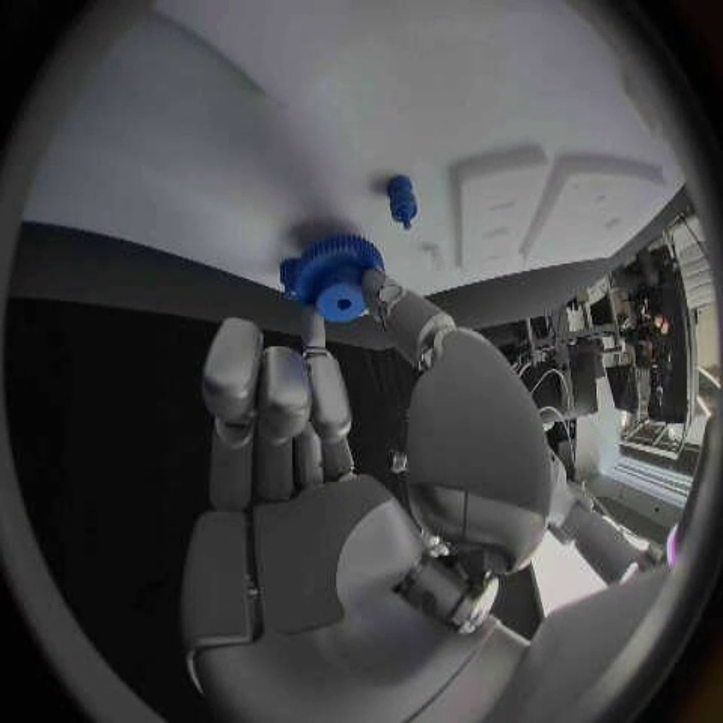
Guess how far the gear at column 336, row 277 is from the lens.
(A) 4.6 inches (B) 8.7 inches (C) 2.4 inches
(A) 4.6 inches
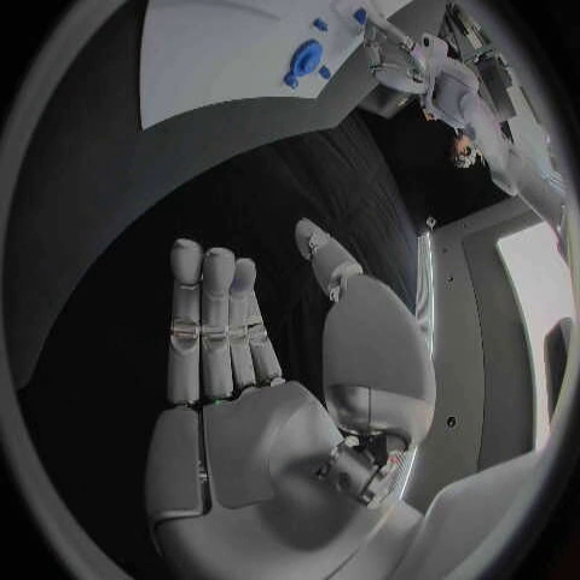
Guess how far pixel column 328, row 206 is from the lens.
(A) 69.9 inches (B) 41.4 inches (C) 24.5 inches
(B) 41.4 inches
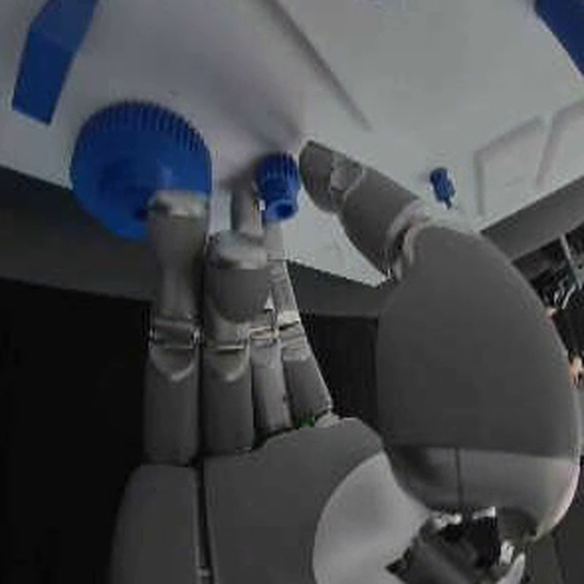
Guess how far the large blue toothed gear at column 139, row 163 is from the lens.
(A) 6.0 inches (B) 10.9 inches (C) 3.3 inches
(C) 3.3 inches
